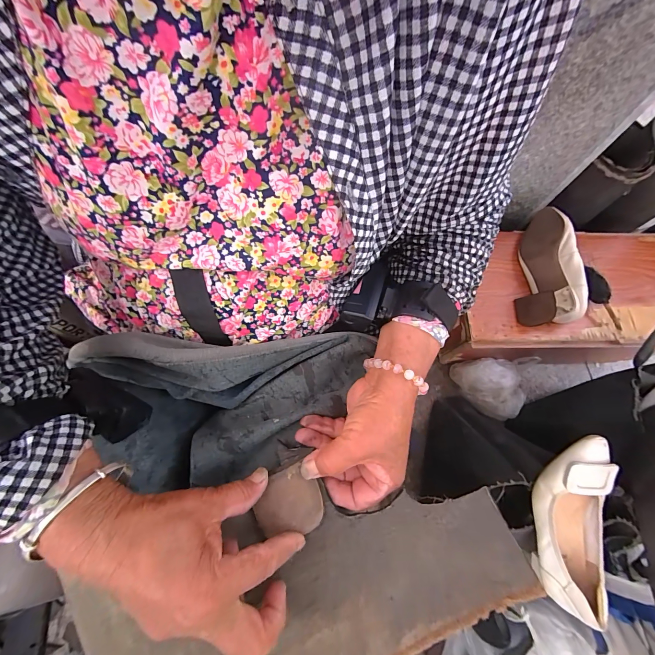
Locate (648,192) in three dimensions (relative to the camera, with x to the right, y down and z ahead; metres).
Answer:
(0.669, -0.282, 0.626)

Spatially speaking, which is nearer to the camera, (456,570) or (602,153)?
(456,570)

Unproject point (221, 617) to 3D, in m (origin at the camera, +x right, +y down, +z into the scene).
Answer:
(-0.063, 0.173, 0.179)

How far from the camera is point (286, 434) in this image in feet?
0.929

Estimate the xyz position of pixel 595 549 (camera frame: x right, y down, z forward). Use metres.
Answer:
(0.353, 0.293, 0.397)

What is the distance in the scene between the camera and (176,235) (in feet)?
0.709

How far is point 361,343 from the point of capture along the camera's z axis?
29.0 cm

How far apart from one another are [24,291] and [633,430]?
2.519 ft

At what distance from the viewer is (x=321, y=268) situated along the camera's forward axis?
0.760 feet

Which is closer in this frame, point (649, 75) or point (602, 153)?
point (649, 75)

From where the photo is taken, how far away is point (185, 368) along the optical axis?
10.20 inches

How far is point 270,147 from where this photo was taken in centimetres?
17.2

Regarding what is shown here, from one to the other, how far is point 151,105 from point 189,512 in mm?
235

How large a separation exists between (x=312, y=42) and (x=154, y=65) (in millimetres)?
72

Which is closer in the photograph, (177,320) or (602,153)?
(177,320)

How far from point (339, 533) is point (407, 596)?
2.42 inches

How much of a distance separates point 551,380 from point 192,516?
83.5 cm

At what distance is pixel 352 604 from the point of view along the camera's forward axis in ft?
0.736

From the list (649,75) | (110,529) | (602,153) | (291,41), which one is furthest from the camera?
(602,153)

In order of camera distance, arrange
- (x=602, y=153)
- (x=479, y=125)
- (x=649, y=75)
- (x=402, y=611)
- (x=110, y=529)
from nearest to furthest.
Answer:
(x=110, y=529) → (x=479, y=125) → (x=402, y=611) → (x=649, y=75) → (x=602, y=153)

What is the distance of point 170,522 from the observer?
0.186 metres

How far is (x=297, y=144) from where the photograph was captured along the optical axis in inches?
6.97

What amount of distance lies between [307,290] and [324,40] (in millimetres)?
161
